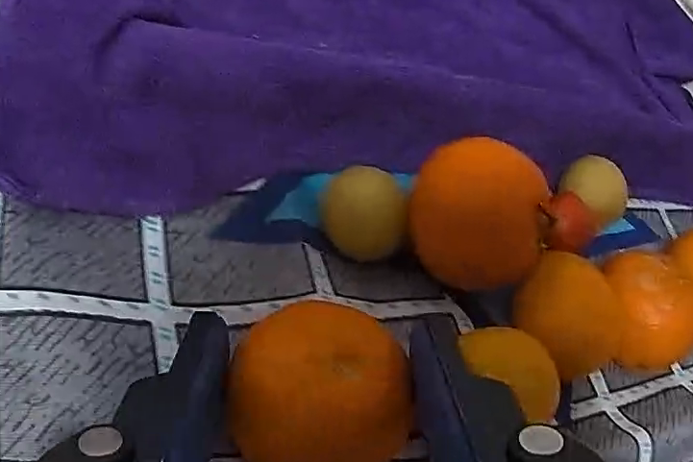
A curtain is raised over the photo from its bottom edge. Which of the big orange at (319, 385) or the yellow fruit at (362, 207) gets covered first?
The big orange
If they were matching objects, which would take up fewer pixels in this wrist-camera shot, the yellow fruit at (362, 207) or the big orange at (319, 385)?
The yellow fruit
